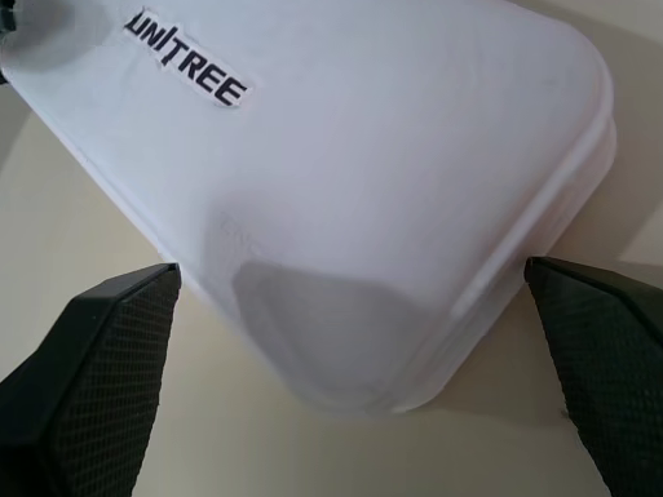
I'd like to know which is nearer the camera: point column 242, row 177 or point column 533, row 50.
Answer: Point column 533, row 50, by the look of it.
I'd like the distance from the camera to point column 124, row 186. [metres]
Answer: Around 0.133 m.
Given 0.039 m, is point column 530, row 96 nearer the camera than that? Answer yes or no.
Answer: No
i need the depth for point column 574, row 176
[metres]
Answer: That's 0.090 m.
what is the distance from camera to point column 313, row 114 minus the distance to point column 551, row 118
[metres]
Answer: Point column 313, row 114 is farther by 0.021 m.
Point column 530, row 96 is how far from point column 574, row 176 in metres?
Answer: About 0.016 m.
